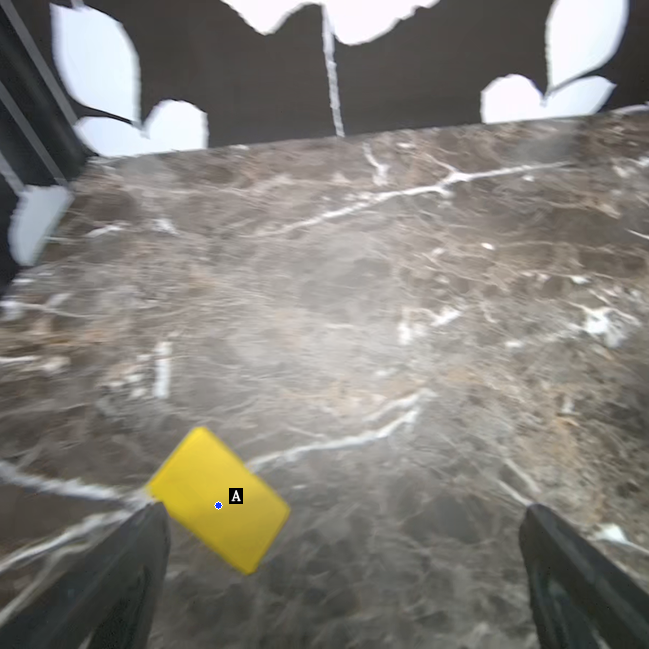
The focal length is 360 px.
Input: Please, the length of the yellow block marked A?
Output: approximately 58 millimeters
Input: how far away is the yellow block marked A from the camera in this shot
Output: approximately 150 millimeters
